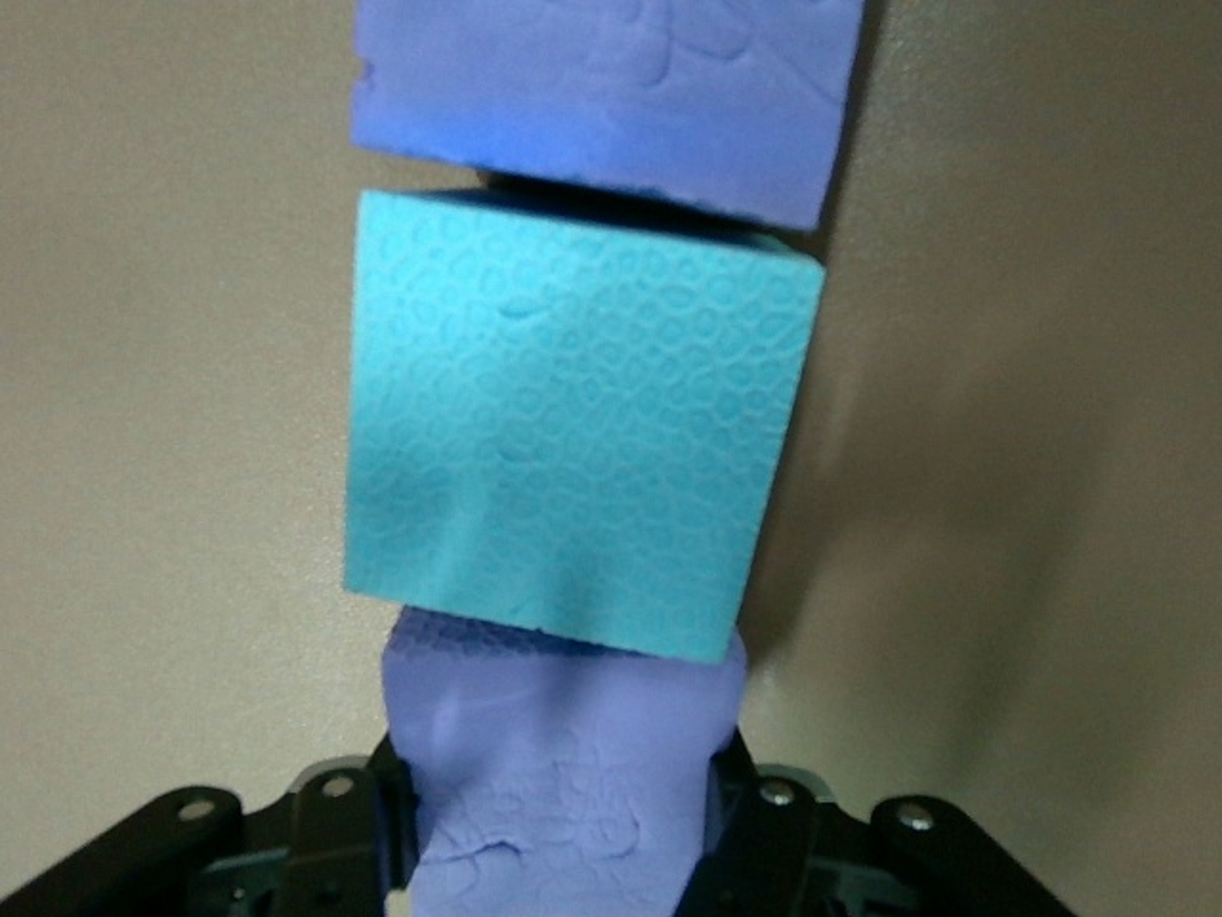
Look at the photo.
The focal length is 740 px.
- gripper opening for the sky blue block at [575, 383]: 6.0 centimetres
- the purple block at [697, 104] camera distance: 8.8 centimetres
- distance from camera to the sky blue block at [575, 383]: 10.1 centimetres
